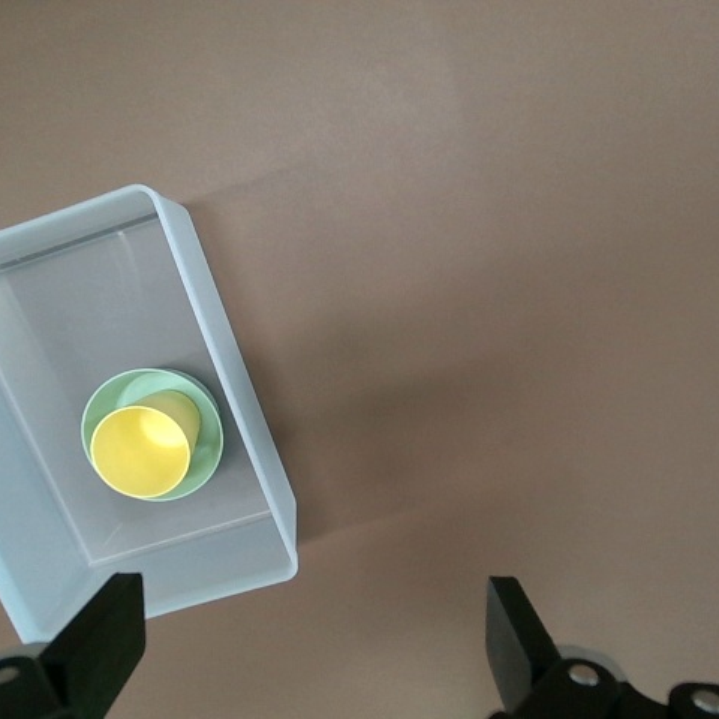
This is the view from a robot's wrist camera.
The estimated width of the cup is 8.8 cm.
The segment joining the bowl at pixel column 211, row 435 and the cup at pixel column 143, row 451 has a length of 7.1 cm.
